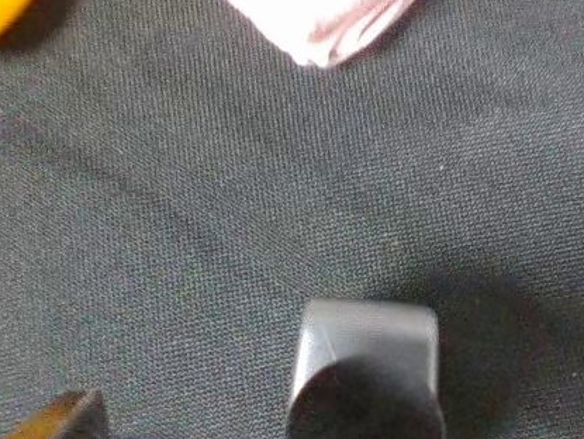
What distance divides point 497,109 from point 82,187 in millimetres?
153

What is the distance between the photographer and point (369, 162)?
0.308 m

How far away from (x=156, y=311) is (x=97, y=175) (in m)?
0.055

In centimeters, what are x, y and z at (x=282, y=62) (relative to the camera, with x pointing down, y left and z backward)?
(-5.8, 0.4, -31.9)

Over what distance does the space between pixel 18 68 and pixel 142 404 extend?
0.133m

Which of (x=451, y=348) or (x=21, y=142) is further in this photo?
(x=21, y=142)

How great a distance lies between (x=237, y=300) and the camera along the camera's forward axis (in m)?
0.302

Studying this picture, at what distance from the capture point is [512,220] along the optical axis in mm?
298

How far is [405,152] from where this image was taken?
308mm

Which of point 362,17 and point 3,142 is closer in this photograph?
point 362,17

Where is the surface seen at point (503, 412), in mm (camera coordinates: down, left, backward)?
(65, -71, -283)

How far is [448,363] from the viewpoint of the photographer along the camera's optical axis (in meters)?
0.289

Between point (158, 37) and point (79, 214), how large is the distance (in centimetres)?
7.2

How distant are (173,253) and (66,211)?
0.137 ft

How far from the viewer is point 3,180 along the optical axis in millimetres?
318

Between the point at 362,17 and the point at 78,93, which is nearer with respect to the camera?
the point at 362,17

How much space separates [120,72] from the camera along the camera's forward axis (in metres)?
0.323

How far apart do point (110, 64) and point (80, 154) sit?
36 millimetres

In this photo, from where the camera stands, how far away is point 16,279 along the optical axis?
1.017 feet

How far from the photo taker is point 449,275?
296mm

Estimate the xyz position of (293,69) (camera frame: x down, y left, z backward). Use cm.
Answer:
(-5.6, -0.1, -31.8)
